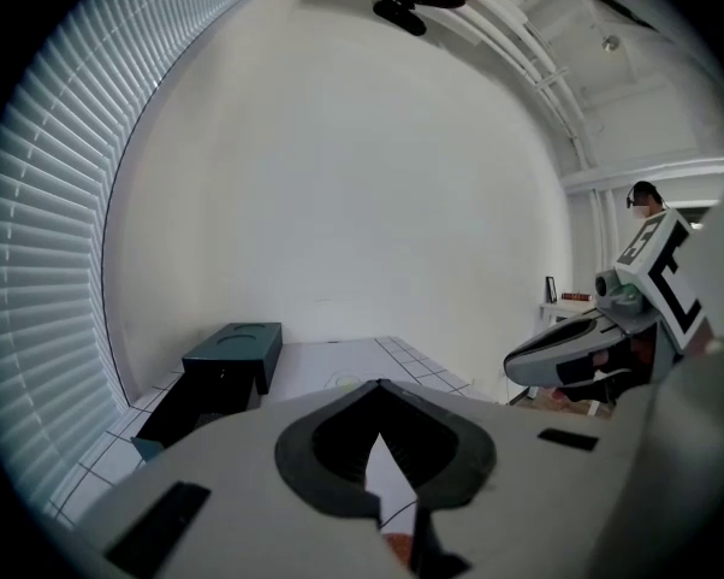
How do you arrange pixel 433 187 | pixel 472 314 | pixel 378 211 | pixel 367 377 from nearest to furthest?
pixel 367 377
pixel 378 211
pixel 433 187
pixel 472 314

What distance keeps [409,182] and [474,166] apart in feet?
1.402

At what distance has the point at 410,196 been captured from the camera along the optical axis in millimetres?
578

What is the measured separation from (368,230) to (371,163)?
0.236 m

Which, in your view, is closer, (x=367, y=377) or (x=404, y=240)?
(x=367, y=377)

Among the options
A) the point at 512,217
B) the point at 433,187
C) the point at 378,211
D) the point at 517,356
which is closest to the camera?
the point at 517,356

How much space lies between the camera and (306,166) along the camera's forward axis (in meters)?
0.472

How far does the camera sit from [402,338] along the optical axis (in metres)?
0.592

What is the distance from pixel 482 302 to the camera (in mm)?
709

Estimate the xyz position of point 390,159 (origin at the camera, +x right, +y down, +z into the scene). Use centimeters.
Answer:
(9.3, -45.1, 54.9)

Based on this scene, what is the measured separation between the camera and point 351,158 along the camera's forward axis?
510mm

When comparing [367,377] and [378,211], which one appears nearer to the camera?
[367,377]

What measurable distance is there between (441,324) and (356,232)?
45.3cm

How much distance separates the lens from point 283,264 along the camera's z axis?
47.5 cm

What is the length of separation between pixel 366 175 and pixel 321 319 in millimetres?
470

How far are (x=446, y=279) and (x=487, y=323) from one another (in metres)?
0.343

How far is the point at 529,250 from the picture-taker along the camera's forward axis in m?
0.848

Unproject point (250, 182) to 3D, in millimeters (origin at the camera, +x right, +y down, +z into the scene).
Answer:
(-314, -301, 430)

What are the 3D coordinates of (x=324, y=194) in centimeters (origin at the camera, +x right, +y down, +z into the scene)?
(-11.2, -27.8, 49.5)

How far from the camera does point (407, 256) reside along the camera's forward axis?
583 mm

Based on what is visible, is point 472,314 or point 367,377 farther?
point 472,314

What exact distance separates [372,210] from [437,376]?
490mm

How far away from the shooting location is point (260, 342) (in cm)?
33.0
